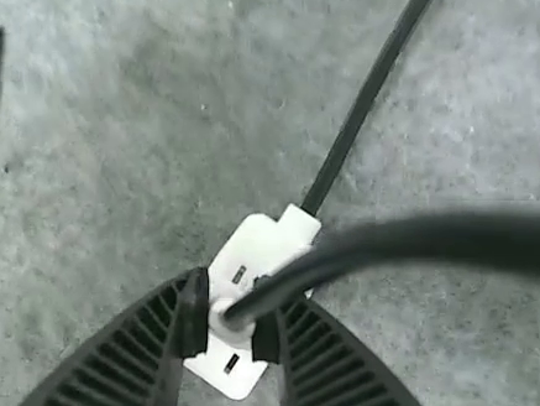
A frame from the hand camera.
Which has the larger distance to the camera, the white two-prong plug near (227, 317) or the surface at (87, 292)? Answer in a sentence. My answer is the surface at (87, 292).
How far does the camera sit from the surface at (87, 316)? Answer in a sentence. That's 19.5 cm.
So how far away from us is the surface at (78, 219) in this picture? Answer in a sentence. It's about 19.8 cm away.
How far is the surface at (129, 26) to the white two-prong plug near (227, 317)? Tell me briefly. approx 12.0 cm
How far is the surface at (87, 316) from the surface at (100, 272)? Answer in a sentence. It's about 1.6 cm.
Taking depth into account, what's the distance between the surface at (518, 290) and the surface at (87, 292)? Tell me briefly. Best guess: 14.2 cm.
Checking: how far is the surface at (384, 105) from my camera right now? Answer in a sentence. The camera is 18.4 cm from the surface at (384, 105).
